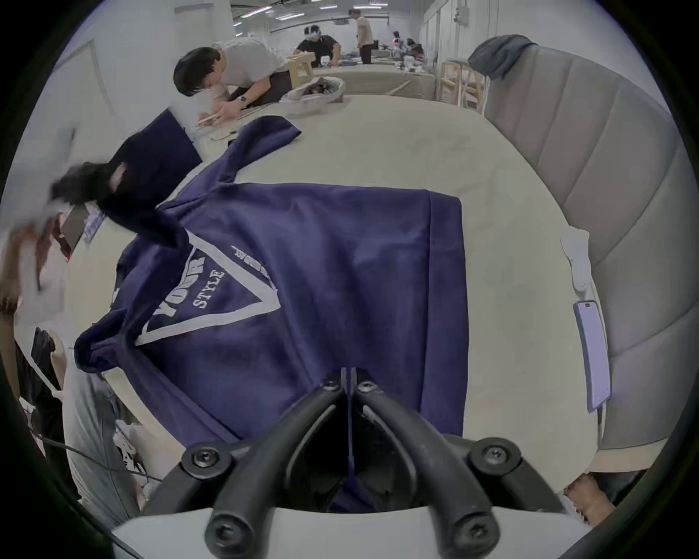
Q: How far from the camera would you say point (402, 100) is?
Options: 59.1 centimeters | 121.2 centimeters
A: 59.1 centimeters
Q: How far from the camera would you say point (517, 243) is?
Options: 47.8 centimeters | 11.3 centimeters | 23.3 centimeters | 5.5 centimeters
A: 23.3 centimeters
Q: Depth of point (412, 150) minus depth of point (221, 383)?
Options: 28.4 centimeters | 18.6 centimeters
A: 18.6 centimeters
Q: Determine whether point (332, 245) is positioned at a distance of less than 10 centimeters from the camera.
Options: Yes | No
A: No
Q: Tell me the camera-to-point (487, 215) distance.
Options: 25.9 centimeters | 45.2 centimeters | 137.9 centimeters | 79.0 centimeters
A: 25.9 centimeters
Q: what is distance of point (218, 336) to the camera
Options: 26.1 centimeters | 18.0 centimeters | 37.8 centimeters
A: 18.0 centimeters
